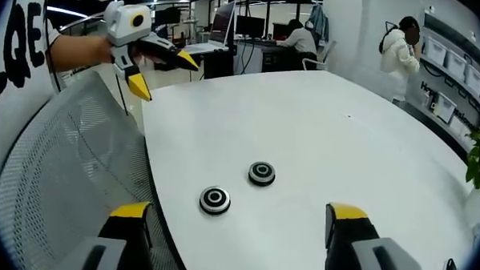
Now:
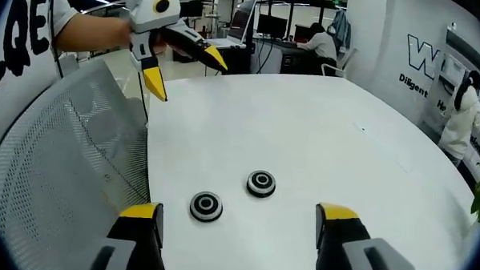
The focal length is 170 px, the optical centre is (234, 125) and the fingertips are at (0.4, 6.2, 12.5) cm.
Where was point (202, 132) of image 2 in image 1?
[197, 133]
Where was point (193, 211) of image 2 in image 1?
[203, 205]
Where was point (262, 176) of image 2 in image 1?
[262, 167]
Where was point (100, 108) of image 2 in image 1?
[99, 119]
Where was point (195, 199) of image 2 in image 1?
[204, 193]
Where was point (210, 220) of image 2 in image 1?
[220, 213]
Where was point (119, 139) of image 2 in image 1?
[120, 150]
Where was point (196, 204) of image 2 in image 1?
[206, 198]
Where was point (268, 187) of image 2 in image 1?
[268, 175]
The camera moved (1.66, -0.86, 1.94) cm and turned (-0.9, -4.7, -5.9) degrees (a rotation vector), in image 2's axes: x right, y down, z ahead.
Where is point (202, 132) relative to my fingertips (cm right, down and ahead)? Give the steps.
In image 1: (197, 133)
Lens distortion: small
Without the rotation = (197, 133) rotated by (0.9, 4.7, 5.9) degrees = (211, 127)
Parallax in x = 211 - 202 = 9 px, too small to triangulate
Depth by eye ≈ 35.3 cm
Right of the camera ≈ -6.8 cm
Down from the camera ≈ 1.5 cm
From the fingertips = (right, down, depth) - fingertips = (-6.8, 1.5, 35.3) - (0.4, 6.2, 12.5) = (-7.2, -4.7, 22.8) cm
Would closing now pinch that exact spot? no
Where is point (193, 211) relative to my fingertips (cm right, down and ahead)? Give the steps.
In image 1: (203, 205)
Lens distortion: large, but it has little effect on this depth
Without the rotation = (203, 205) rotated by (0.9, 4.7, 5.9) degrees = (210, 198)
Parallax in x = 210 - 193 = 17 px
Pixels from centre = 210 - 234 = -24 px
Depth = (focal length * move right - pixels from centre * move ahead) / parallax = (170 * 1.66 - (-24) * 1.94) / 17 = (282.2 - (-46.56)) / 17 = 328.76 / 17 = 19.3 cm
Right of the camera ≈ -5.3 cm
Down from the camera ≈ 10.9 cm
From the fingertips = (right, down, depth) - fingertips = (-5.3, 10.9, 19.3) - (0.4, 6.2, 12.5) = (-5.7, 4.7, 6.8) cm
Would closing now pinch that exact spot? no
